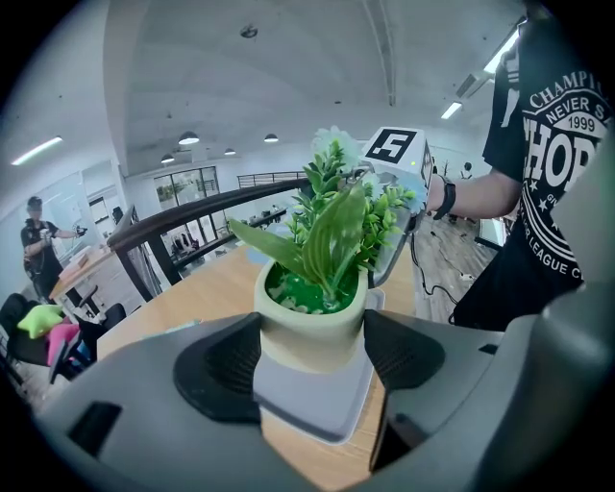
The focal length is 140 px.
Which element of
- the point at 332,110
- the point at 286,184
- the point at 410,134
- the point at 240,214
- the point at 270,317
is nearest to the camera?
the point at 270,317

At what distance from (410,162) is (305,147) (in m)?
6.349

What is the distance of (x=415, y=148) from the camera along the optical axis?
117 mm

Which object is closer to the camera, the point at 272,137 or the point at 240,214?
the point at 272,137

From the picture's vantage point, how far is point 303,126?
15.134 ft

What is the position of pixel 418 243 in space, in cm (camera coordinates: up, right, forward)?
(-1.8, 197.7, 227.4)

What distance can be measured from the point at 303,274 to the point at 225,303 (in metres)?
0.431

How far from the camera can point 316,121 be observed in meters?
4.375

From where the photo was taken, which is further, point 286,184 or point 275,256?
point 286,184

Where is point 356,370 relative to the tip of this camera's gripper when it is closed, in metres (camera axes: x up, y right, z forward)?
(-0.204, 0.087, 0.118)

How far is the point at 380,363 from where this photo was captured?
67 mm

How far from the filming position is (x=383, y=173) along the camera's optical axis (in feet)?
0.505

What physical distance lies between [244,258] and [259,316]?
1.950 ft

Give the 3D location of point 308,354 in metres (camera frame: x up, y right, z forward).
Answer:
(-0.076, 0.000, 0.085)

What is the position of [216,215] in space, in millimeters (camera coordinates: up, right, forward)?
(1485, -5112, 7134)

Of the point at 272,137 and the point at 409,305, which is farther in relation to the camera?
the point at 272,137

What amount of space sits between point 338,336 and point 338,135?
0.449ft

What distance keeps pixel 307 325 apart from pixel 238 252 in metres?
0.675

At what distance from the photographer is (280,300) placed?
0.095m

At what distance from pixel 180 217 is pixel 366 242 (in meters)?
0.700

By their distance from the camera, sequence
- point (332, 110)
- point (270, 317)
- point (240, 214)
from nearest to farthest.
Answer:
point (270, 317), point (332, 110), point (240, 214)

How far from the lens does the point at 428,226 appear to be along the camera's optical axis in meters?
2.933

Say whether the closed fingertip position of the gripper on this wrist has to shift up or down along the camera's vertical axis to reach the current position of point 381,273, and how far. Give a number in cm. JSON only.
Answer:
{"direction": "up", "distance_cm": 2.5}

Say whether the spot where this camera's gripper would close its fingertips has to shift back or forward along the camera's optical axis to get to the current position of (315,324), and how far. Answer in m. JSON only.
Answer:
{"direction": "back", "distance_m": 0.035}

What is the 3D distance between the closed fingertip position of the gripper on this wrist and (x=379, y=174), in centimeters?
16.5

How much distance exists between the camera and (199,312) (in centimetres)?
35.4

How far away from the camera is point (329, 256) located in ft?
0.305
